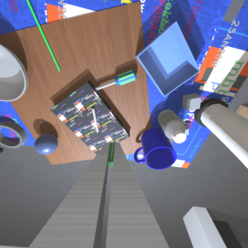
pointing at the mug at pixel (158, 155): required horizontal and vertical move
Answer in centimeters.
right 13.2 cm / down 23.2 cm
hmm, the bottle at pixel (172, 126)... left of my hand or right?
right
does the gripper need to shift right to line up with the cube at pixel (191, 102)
yes
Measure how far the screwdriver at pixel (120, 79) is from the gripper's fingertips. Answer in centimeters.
about 24.1 cm
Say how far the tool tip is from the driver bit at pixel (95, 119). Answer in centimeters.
about 26.4 cm
